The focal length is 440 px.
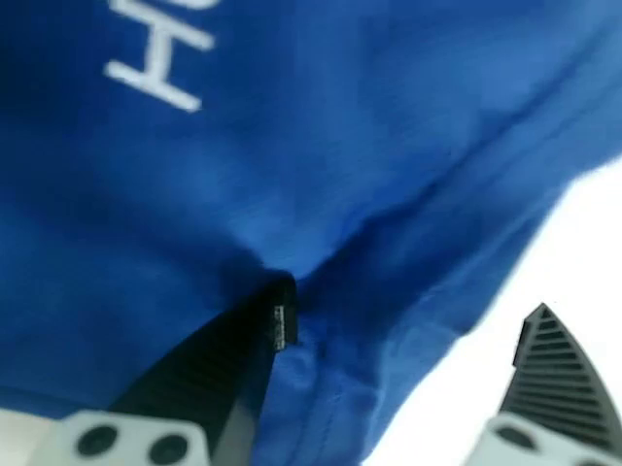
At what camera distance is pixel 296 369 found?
151mm

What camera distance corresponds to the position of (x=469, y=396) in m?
0.163

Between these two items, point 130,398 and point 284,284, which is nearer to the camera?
point 130,398

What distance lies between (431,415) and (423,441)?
1.7 centimetres

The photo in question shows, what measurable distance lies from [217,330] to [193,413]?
0.027m

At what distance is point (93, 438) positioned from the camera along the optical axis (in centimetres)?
7.3

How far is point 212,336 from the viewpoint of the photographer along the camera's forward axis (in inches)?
4.15

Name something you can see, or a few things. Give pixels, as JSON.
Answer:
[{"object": "folded blue shirt", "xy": [291, 146]}]

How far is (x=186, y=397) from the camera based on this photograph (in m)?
0.086

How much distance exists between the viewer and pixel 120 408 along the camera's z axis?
8.3 cm

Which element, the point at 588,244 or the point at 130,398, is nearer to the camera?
the point at 130,398

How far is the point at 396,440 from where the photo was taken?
0.595 ft

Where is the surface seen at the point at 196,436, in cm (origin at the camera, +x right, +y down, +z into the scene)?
(-2.0, 3.4, 7.3)

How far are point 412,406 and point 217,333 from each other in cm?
9.7

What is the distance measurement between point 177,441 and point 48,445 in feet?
0.066

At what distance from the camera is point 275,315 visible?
11.9cm

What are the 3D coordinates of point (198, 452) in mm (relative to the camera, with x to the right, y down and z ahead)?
(-19, 35, 70)
